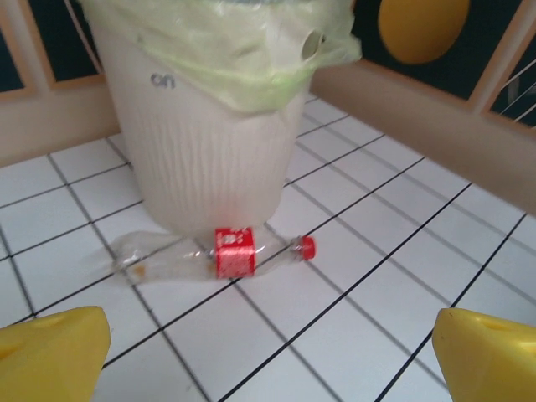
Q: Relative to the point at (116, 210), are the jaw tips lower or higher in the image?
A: Lower.
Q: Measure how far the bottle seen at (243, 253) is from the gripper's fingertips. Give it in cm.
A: 29.4 centimeters.
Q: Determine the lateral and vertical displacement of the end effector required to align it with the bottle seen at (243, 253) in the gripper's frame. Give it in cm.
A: Left 3.0 centimeters, then down 15.1 centimeters.
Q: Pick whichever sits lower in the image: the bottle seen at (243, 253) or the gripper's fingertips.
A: The gripper's fingertips.
